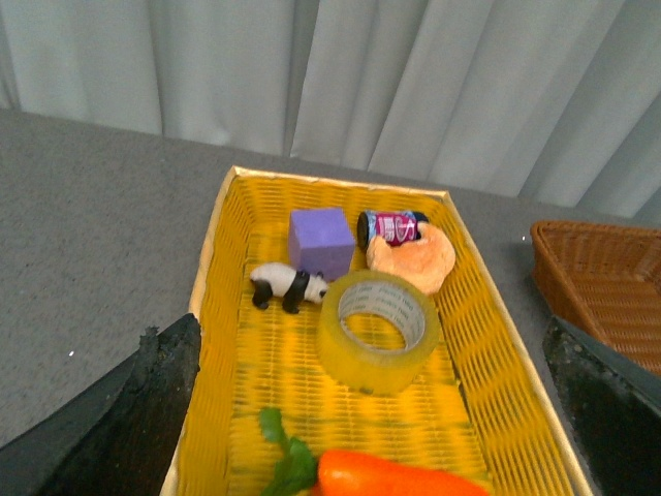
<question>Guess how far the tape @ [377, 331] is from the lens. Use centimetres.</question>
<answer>42.4</answer>
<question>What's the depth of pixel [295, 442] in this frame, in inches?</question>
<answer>11.0</answer>
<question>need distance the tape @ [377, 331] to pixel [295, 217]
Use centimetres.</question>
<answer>14.5</answer>
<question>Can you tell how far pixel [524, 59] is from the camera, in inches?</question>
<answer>21.2</answer>
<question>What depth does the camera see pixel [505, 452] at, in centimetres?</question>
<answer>33.3</answer>
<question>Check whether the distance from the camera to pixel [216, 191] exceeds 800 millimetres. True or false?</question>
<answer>False</answer>
